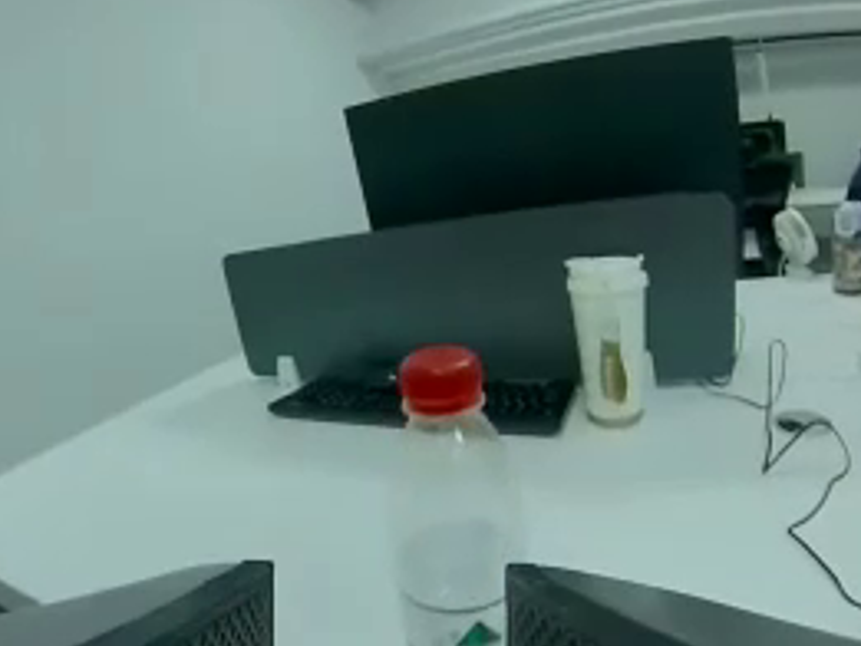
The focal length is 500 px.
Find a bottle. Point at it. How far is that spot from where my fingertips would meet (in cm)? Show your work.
Where the fingertips would meet: pixel (378, 550), depth ≈ 10.7 cm
Bottle: pixel (456, 502), depth ≈ 18.1 cm
Forward = object depth − fingertip depth = 18.1 − 10.7 = 7.4 cm
Right of the fingertips ≈ 2.5 cm
Down from the fingertips ≈ 1.7 cm
Distance = √(forward² + right² + down²) = √(7.4² + 2.5² + 1.7²) = 8.0 cm
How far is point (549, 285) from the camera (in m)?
0.644
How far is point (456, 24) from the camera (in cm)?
288.6
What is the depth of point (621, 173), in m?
0.686
